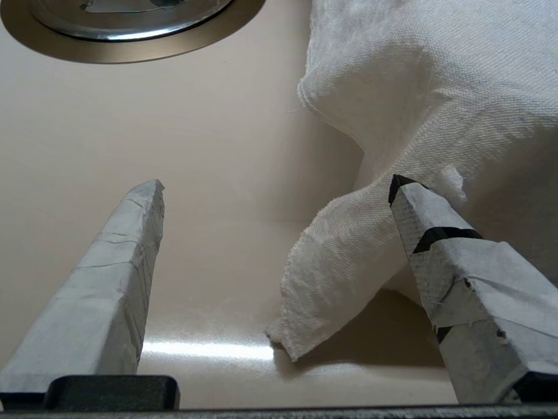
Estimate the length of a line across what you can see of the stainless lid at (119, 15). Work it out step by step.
True span: about 16.5 cm
Endpoints: (33, 15), (214, 15)
Span in pixels = 214 - 33 = 181 px
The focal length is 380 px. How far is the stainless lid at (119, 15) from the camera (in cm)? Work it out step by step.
Distance from the camera = focal length * true span / span in pixels = 380 * 16.5 / 181 = 34.6 cm
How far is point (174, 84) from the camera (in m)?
0.290
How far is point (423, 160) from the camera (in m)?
0.118
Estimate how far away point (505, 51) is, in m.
0.112
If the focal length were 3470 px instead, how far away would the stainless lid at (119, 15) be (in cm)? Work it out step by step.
Distance from the camera = focal length * true span / span in pixels = 3470 * 16.5 / 181 = 316.3 cm
